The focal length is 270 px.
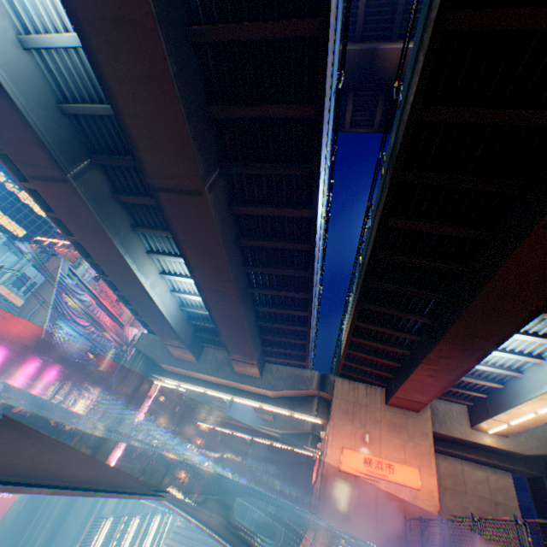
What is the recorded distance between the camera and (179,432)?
32.3m

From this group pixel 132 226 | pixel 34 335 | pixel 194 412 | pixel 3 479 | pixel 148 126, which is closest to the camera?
pixel 3 479

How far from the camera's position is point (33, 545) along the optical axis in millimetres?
16328

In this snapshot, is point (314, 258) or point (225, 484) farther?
point (314, 258)

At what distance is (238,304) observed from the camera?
1370cm

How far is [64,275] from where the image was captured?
33.2 meters

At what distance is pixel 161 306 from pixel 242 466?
70803 millimetres

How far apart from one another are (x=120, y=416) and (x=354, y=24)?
32.1 m

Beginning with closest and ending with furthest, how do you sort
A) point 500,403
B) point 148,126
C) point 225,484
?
point 225,484
point 148,126
point 500,403

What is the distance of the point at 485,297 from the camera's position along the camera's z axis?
30.0ft

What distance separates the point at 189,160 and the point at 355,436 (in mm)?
18803

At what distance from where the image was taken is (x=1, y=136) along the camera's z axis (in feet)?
30.2

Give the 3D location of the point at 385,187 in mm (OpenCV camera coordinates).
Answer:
(3836, -2954, 9406)

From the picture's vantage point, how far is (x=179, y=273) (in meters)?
15.7

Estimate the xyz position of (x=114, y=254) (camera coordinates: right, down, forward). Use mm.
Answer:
(-7572, -918, 13062)

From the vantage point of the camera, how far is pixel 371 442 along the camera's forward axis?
1761cm

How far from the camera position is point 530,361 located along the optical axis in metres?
13.1

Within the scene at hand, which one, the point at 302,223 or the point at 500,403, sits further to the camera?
the point at 500,403

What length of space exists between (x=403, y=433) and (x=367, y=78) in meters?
23.3

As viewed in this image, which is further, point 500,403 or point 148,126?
point 500,403

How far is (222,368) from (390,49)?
2446cm

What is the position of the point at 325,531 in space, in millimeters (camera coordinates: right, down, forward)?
(846, 4218, 4477)

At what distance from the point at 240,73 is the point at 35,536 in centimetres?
2653
